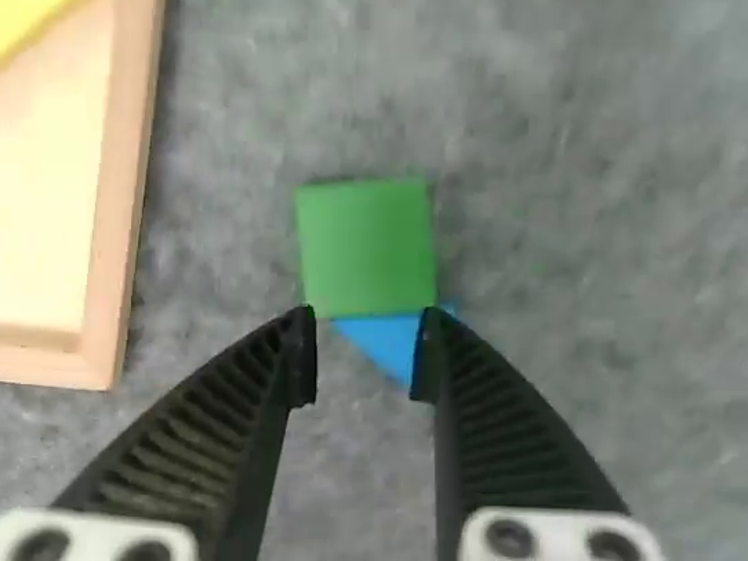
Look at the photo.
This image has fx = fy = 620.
open gripper how much for the green square?
A: 3.6 cm
B: 6.8 cm
C: 1.9 cm
-> A
Compute the norm of the vector from the tray @ x=124, y=173 to the small blue triangle @ x=381, y=340.
A: 11.6 cm
B: 8.1 cm
-> B
